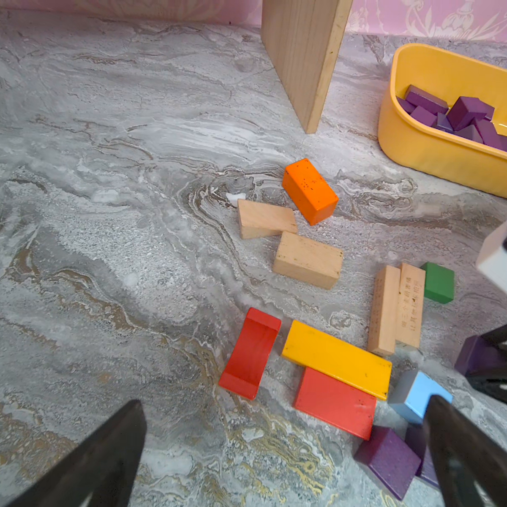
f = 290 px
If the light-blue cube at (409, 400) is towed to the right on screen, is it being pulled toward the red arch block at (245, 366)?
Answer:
No
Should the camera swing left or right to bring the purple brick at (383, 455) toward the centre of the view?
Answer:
Right
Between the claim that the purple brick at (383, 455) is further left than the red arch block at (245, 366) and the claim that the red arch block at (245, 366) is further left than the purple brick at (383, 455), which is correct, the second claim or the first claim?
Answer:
The second claim
